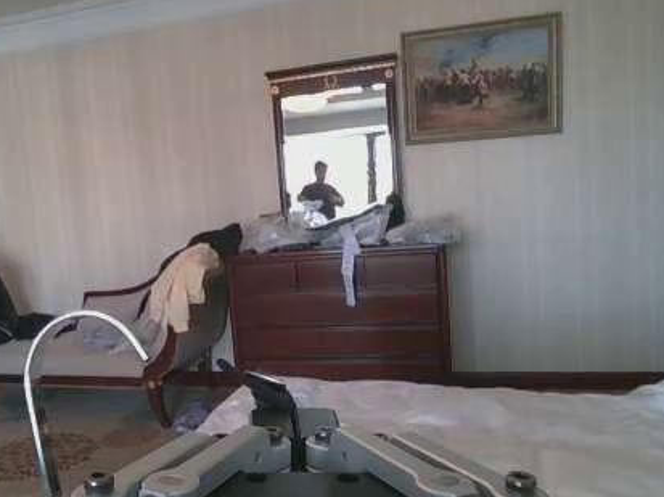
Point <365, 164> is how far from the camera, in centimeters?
~368.4 centimeters
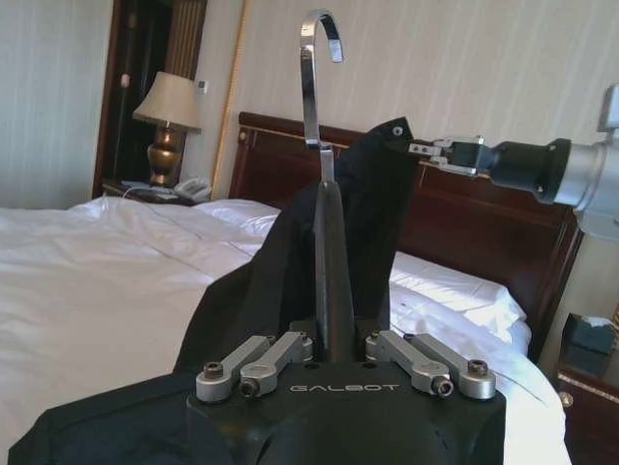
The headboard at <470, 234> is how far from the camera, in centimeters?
~178.6 centimeters
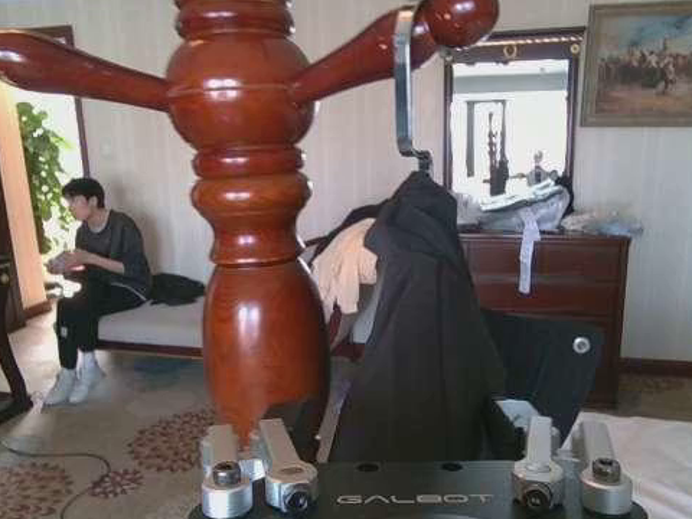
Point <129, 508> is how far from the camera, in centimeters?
~215.8 centimeters
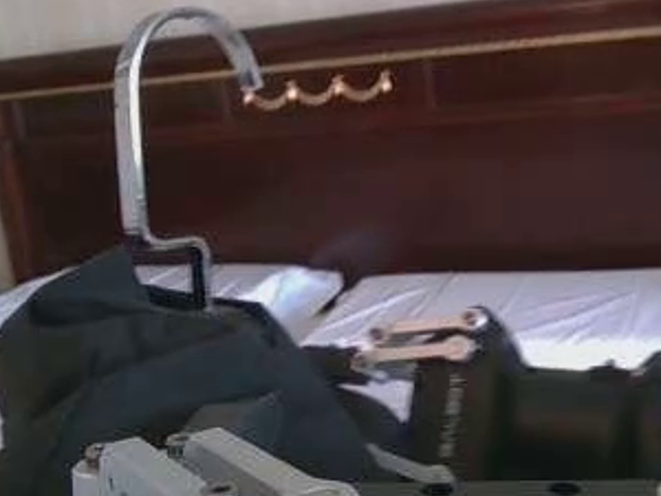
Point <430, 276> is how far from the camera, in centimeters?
~170.5 centimeters
